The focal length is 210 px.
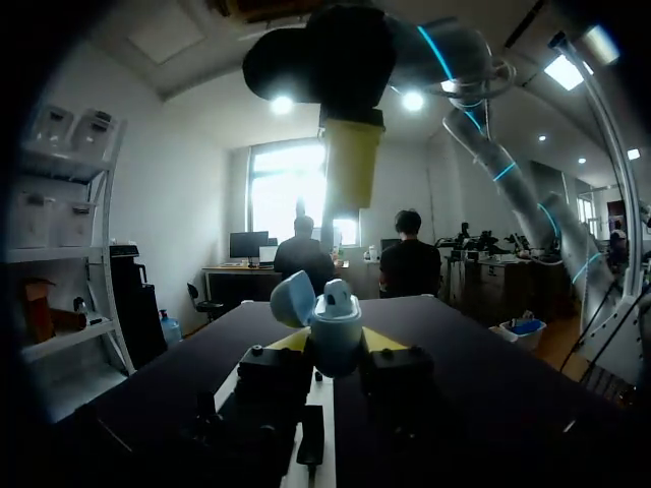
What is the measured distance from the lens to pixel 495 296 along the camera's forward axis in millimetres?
1377

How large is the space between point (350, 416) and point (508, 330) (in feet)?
4.908

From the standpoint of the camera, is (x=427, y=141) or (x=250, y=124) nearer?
(x=250, y=124)

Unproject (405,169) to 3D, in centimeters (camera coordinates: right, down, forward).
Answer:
(103.0, -116.4, 286.6)

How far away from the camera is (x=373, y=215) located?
2.846 m

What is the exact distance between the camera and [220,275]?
2.496m

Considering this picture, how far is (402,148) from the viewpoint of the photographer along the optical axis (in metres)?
2.851

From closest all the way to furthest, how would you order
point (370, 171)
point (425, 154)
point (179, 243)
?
point (370, 171) → point (179, 243) → point (425, 154)

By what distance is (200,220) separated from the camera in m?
2.229

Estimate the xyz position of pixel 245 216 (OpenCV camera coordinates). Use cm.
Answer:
(-128.0, -47.0, 286.4)

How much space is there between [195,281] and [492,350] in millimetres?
2660

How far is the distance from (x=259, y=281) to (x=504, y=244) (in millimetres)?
3260

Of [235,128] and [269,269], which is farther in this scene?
[235,128]

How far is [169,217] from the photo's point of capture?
1706mm

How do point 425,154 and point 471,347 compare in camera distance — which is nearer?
point 471,347

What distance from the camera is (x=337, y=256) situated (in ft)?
8.556

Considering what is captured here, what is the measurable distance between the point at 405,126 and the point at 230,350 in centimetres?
307.1

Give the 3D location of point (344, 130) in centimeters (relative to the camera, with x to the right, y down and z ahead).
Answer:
(0.4, -5.2, 8.4)

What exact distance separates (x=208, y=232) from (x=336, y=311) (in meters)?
2.798

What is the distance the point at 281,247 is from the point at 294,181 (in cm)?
134.4

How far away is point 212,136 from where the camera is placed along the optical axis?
2.260 metres

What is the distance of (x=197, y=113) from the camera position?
1696 mm

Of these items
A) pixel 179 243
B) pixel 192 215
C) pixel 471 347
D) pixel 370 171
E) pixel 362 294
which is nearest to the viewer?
pixel 370 171
